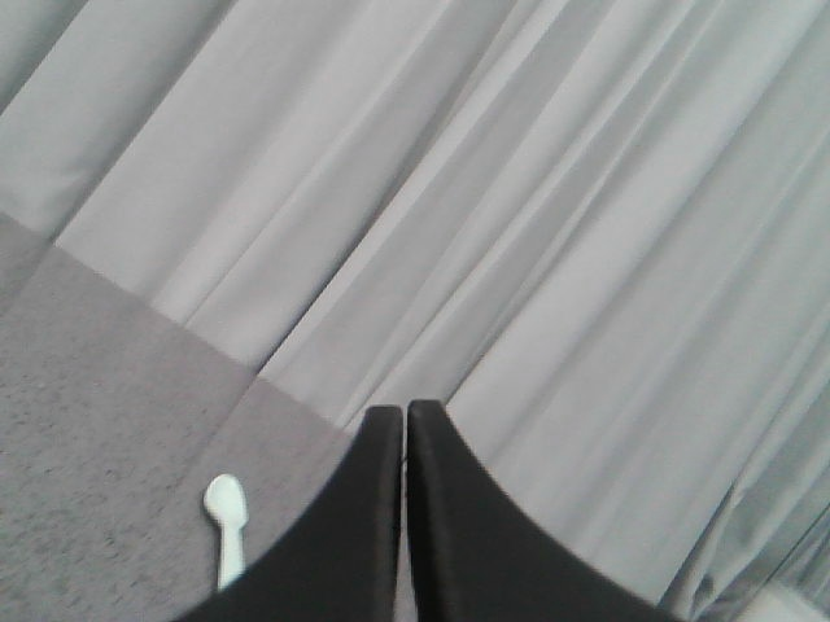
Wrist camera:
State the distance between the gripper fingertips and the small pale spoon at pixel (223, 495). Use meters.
0.36

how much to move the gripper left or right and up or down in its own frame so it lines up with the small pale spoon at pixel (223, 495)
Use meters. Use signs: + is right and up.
(-0.12, -0.23)

